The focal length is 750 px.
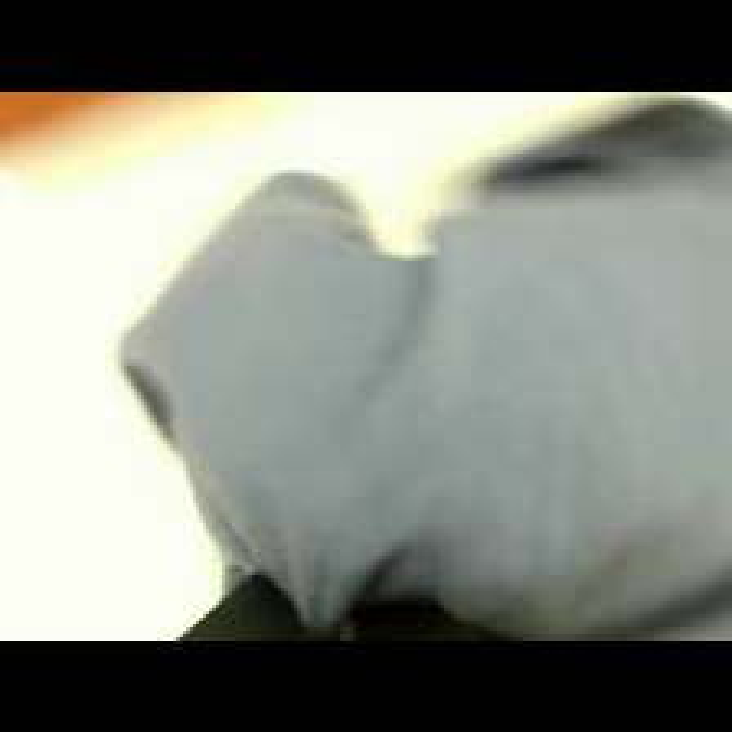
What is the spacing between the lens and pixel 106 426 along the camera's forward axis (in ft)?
1.291

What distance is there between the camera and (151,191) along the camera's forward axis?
1.329 ft

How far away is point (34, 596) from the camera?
39.9cm

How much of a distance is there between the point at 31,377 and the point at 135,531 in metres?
0.107

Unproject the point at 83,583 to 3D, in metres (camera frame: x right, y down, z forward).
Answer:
(-0.122, 0.092, 0.391)

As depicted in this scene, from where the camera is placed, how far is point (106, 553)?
387mm

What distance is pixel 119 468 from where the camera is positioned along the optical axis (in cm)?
38.8

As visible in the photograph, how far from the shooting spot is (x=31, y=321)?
413mm

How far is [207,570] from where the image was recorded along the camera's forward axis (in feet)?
1.201

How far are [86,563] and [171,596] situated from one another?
0.172 ft

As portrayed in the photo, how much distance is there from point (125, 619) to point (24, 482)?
0.306ft

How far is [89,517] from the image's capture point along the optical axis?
0.396 m

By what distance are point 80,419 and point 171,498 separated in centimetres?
7.2

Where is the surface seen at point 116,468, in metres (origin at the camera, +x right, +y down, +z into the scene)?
(-0.105, 0.032, 0.389)

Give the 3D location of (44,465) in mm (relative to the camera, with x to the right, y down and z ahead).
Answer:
(-147, 32, 402)

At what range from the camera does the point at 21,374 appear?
414mm

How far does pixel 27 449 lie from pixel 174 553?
10.5 cm

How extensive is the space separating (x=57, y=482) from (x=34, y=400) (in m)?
0.049
